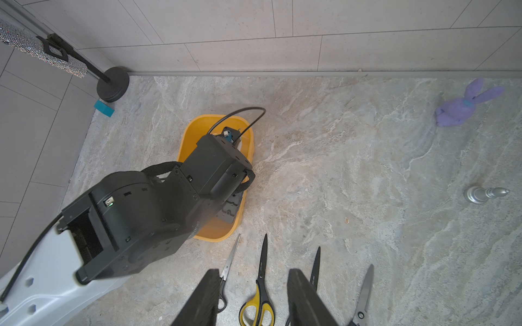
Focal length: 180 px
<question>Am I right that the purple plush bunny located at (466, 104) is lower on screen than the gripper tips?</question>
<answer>no</answer>
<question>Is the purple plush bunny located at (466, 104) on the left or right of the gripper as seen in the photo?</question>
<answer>right</answer>
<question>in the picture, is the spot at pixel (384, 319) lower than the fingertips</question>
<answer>yes</answer>
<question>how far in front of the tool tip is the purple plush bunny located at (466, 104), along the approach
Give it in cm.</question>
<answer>26.1</answer>
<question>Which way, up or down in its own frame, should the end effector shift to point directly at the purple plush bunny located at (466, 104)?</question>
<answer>up</answer>
